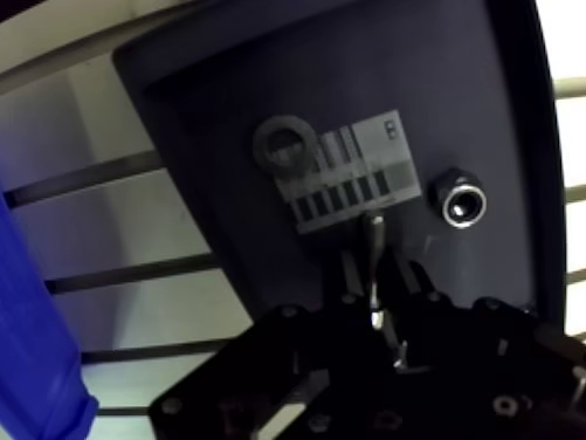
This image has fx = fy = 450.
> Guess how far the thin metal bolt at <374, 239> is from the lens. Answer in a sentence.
The camera is separated from the thin metal bolt at <374, 239> by 16.8 centimeters.
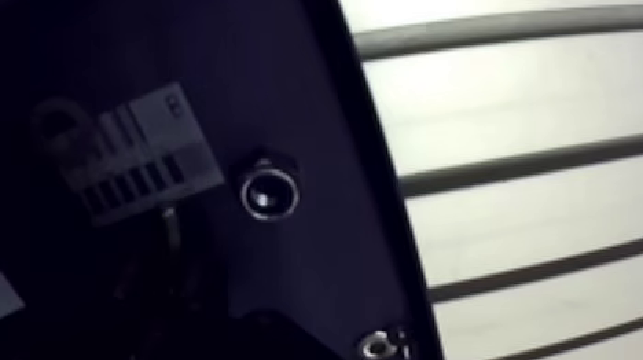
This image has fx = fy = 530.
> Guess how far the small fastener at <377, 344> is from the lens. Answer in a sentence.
The camera is separated from the small fastener at <377, 344> by 20.1 centimeters.
